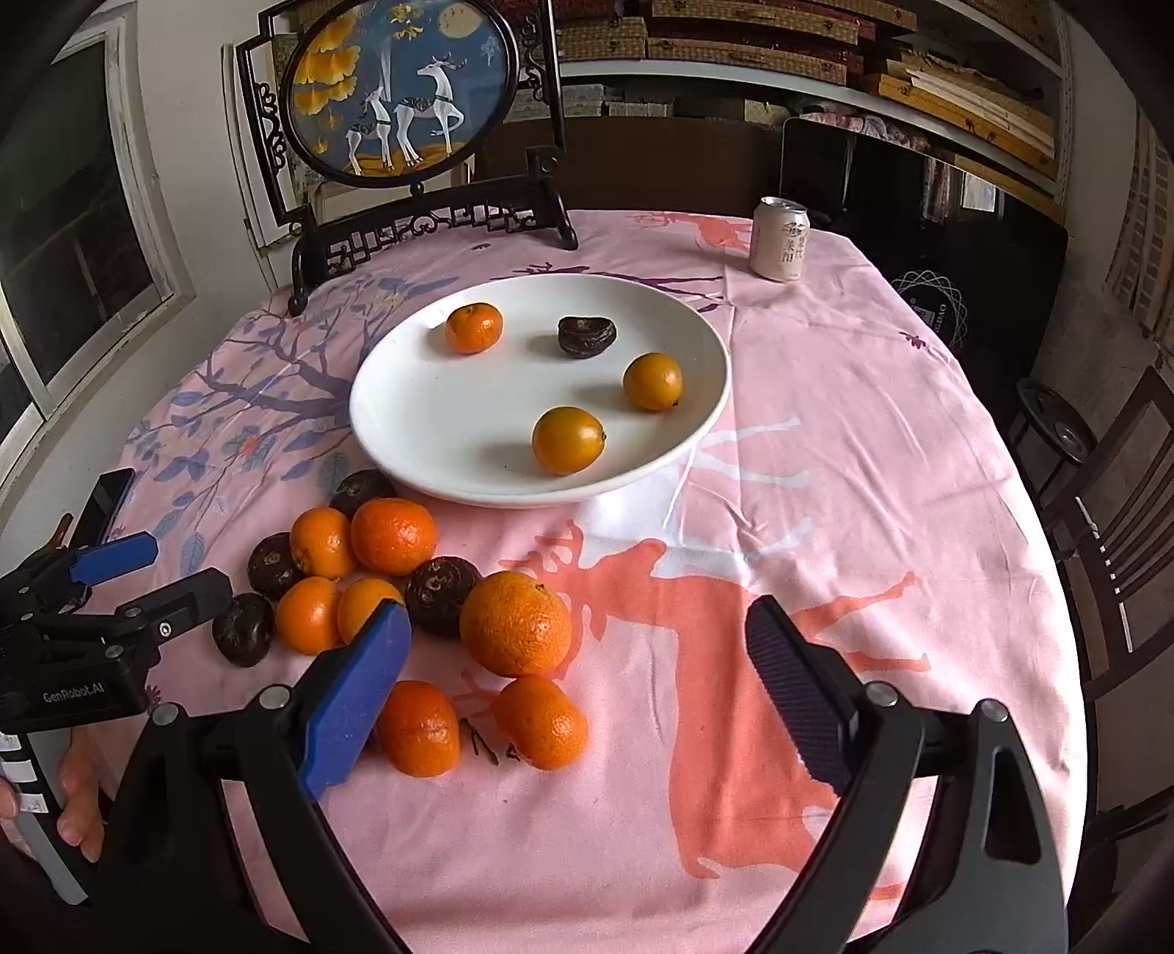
### If a sonar at the camera pinged, whose echo would come back first, the small orange at column 393, row 534 or the drink can at column 780, row 220?
the small orange

### In the camera image, which one lacks the other on its left side: the small orange at column 393, row 534 or the drink can at column 780, row 220?
the small orange

### Tap the drink can at column 780, row 220 on its right side, camera view. Does the drink can at column 780, row 220 end up farther or closer, relative to the orange fruit at column 515, row 627?
closer

### A list sorted from nearest to farthest from the camera puts the drink can at column 780, row 220 before the orange fruit at column 515, row 627. Is that order correct or wrong?
wrong

### Does dragging the small orange at column 393, row 534 rightward take it away from the middle of the image?
no

